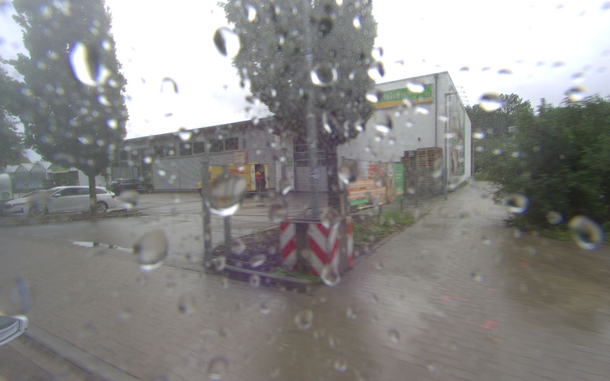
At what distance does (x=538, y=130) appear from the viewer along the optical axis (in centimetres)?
752

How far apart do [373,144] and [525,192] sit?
708 inches

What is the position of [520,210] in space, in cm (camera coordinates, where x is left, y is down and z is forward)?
(-535, 48, 775)

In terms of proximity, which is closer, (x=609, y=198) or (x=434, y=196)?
(x=609, y=198)

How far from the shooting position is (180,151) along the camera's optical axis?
3717cm

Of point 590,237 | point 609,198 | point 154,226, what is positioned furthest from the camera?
point 154,226

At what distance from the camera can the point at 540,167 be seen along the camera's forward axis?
7.56m

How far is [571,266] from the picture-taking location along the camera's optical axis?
4.98 meters

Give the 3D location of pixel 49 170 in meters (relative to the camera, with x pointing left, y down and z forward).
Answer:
(38.02, -2.84, 46.66)

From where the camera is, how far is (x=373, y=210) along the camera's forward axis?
868 cm

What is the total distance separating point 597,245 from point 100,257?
9.80 m

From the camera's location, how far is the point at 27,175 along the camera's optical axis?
60.7 m

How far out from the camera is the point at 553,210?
6.95 meters

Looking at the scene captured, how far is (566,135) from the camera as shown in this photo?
749 centimetres

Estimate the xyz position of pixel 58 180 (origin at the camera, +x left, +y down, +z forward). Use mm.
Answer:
(35222, -1315, 44860)

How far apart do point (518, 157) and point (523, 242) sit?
9.46ft

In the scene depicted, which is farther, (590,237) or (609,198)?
(609,198)

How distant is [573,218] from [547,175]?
1.10 metres

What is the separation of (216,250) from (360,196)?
376 centimetres

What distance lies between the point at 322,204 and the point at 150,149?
130 feet

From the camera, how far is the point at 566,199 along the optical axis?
6.94 metres

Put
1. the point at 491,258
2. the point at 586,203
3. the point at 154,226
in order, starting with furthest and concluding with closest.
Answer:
the point at 154,226
the point at 586,203
the point at 491,258

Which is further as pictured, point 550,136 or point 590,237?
point 550,136
